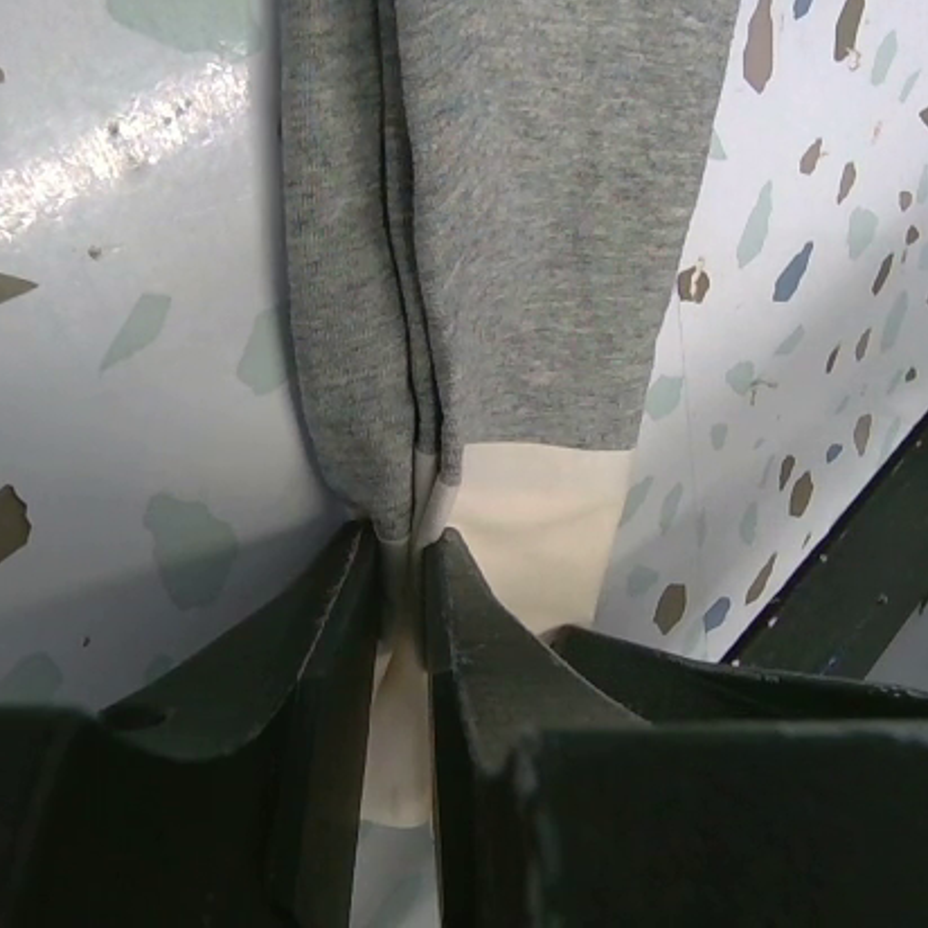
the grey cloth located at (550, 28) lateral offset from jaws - Right by 2.4 cm
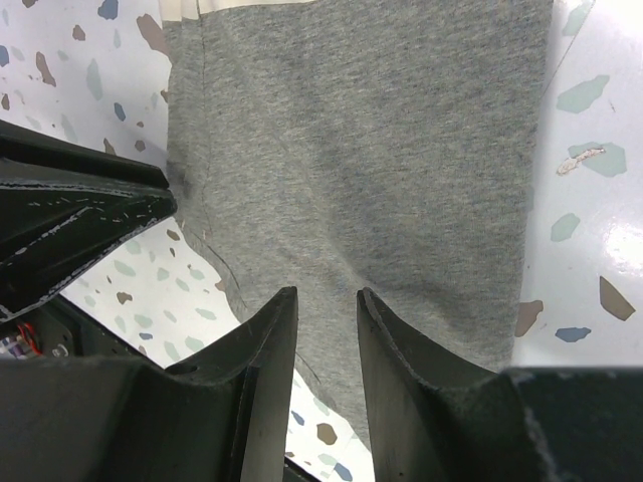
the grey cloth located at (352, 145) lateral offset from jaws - Right by 1.0 cm
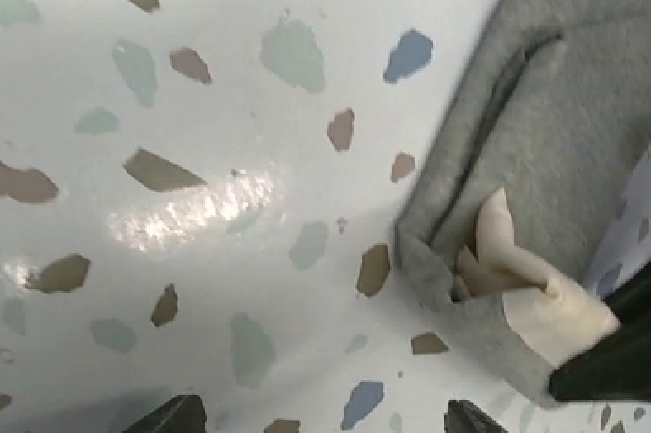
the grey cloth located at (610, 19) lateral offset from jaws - Right by 9.9 cm
